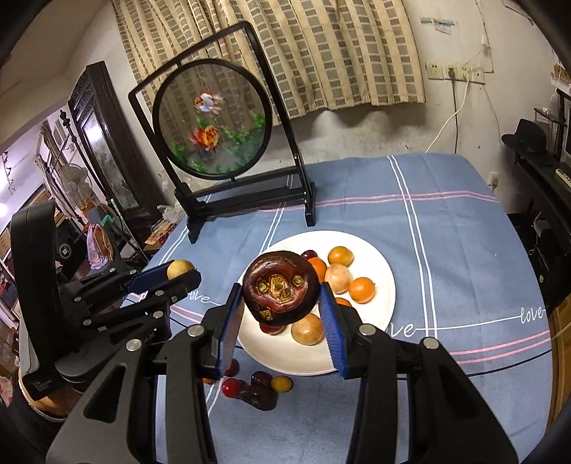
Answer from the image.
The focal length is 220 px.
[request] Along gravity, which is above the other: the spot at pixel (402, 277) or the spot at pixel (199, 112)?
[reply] The spot at pixel (199, 112)
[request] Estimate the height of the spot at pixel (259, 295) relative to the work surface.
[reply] 21.6 cm
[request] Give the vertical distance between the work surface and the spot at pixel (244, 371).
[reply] 0.0 cm
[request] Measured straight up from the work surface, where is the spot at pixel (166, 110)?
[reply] 34.3 cm
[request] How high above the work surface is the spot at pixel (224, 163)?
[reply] 15.4 cm
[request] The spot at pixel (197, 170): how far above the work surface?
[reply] 16.4 cm
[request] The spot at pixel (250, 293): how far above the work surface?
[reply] 21.8 cm
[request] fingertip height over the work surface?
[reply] 19.4 cm
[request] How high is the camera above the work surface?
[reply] 30.1 cm
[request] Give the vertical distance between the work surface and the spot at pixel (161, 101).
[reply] 37.0 cm
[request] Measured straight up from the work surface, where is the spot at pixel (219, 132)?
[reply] 22.9 cm
